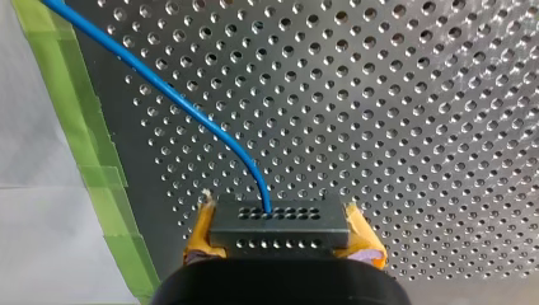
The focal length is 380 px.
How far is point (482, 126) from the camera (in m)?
0.32
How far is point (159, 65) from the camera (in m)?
0.31
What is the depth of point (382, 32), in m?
0.28
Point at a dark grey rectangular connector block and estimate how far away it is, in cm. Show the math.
Pixel: (304, 229)
Endpoints: (211, 226), (347, 226)
Size in the image = 347 - 211 = 136 px
Actual size ~ 4.0 cm
Distance = focal length * actual size / size in the image = 380 * 4.0 / 136 = 11.2 cm
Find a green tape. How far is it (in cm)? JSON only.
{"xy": [50, 32], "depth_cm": 29.3}
